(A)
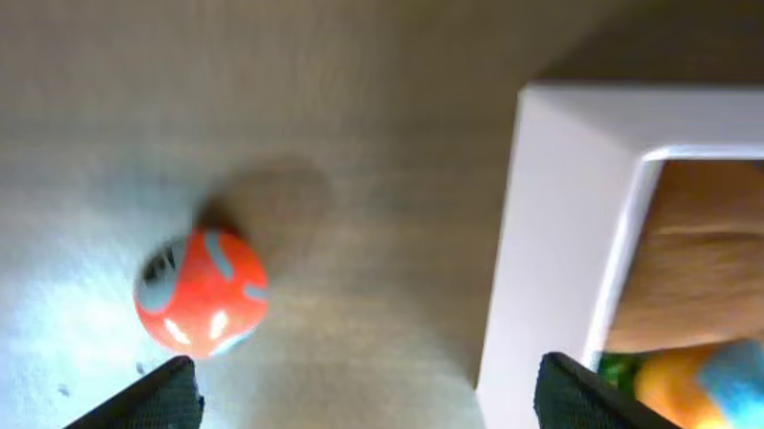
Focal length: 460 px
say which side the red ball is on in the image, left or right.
left

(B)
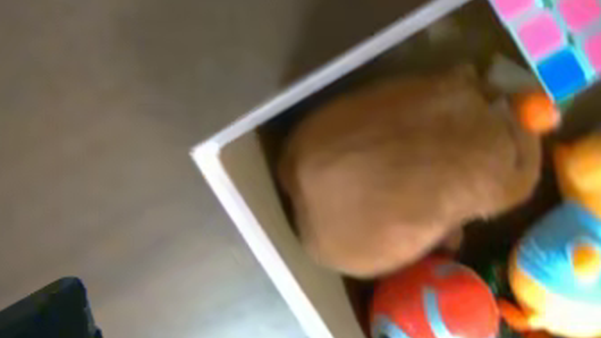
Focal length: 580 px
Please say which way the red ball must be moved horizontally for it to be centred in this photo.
left

